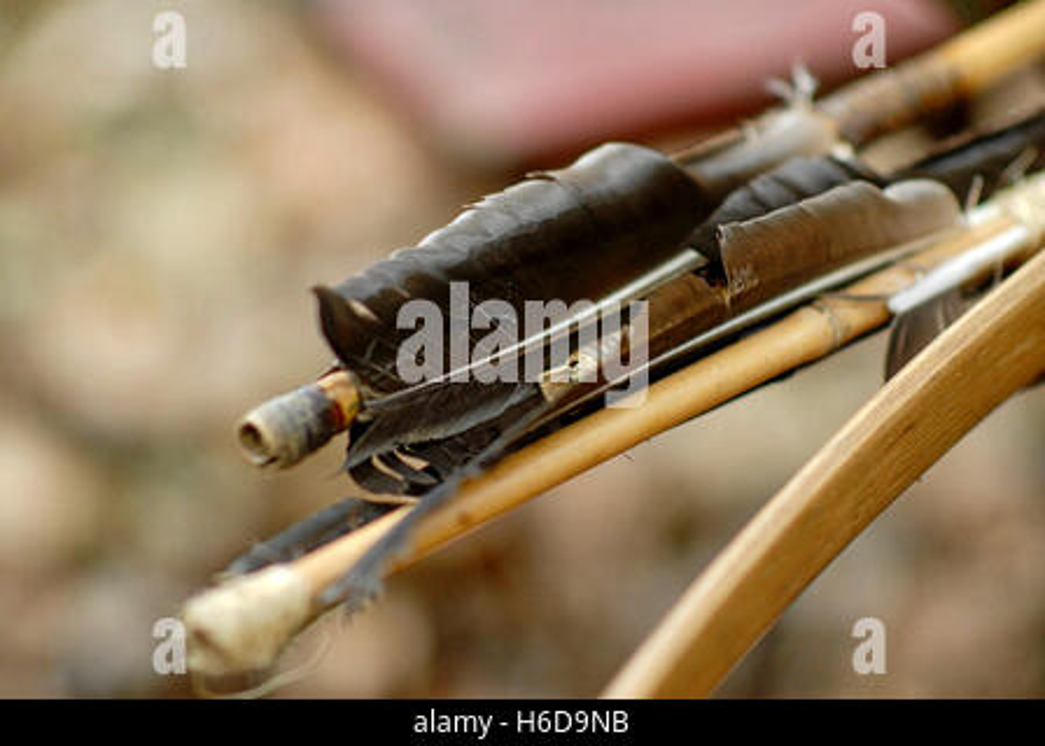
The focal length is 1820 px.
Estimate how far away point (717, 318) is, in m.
0.398
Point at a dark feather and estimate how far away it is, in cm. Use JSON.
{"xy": [505, 266], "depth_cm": 38.6}
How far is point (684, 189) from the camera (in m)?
0.426
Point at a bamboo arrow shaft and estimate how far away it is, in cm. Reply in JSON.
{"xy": [542, 467], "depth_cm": 36.5}
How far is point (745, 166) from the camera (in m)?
0.450
